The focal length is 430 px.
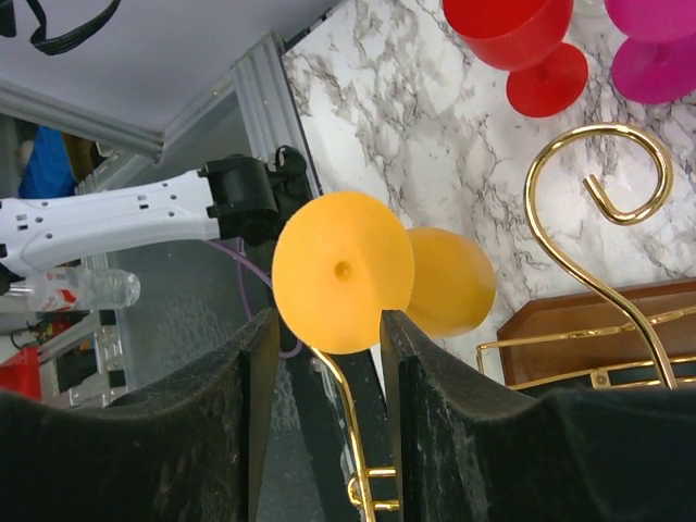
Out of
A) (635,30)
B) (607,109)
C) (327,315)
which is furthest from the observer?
(607,109)

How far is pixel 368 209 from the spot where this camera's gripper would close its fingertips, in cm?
6.4

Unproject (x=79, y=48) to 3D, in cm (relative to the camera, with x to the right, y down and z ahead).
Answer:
(-36.1, -28.7, 56.6)

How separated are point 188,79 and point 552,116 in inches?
21.40

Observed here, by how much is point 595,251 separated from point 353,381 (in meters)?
0.292

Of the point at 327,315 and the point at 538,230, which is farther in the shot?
the point at 327,315

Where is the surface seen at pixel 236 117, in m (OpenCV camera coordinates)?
(-0.177, -0.226, 0.664)

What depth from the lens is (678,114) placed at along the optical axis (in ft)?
1.179

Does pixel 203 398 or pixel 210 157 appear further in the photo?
pixel 210 157

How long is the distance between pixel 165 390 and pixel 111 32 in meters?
0.643

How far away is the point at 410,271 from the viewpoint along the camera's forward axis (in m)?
0.186

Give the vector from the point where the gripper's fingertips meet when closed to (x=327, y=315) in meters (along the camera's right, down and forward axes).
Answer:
(-0.004, 0.007, 0.052)

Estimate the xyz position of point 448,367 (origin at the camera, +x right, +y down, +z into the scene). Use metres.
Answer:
(0.021, 0.022, 0.091)

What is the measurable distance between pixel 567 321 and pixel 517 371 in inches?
2.59

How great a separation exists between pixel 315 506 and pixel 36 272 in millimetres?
407

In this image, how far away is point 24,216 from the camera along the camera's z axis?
385 millimetres

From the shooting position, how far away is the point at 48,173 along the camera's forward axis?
2005mm

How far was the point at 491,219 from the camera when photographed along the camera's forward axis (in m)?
0.438

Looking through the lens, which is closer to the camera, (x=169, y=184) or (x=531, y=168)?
(x=531, y=168)

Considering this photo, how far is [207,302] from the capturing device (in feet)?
2.172

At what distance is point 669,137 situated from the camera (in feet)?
1.186

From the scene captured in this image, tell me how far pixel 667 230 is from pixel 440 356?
14.26 inches

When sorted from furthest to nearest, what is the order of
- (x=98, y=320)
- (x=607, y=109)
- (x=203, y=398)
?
(x=98, y=320) → (x=607, y=109) → (x=203, y=398)

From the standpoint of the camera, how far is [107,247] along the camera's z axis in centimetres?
41.6

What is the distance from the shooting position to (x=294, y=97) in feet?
1.966

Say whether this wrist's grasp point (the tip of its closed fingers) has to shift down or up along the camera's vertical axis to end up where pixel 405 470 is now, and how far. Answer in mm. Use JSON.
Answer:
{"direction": "down", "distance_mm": 28}

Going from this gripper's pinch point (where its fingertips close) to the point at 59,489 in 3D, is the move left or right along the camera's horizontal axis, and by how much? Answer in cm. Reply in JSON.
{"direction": "left", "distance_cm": 2.0}
